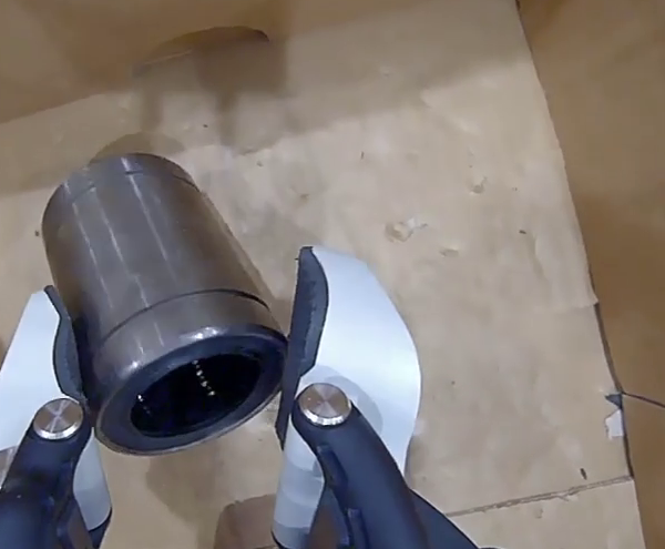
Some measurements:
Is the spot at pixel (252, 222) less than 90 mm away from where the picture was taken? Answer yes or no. no
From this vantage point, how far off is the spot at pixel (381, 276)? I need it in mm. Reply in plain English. From the look of it, the spot at pixel (381, 276) is 189 mm from the camera.
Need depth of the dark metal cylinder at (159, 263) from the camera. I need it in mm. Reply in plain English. The camera sees the dark metal cylinder at (159, 263) at a depth of 110 mm.
